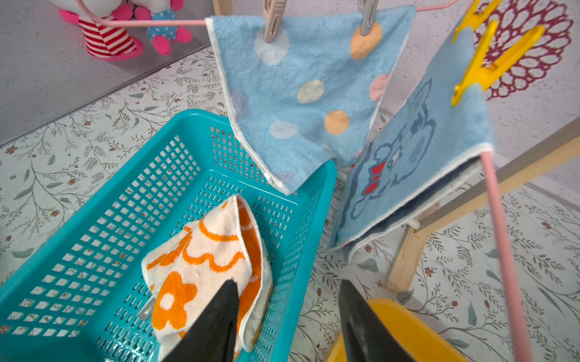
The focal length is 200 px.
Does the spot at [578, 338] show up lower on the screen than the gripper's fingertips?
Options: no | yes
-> yes
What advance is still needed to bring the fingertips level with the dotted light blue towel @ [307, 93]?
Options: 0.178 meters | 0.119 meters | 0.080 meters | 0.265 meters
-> 0.265 meters
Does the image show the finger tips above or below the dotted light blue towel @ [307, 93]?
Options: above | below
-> below
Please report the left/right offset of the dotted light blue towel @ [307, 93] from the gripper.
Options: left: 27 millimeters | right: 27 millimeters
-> right: 27 millimeters
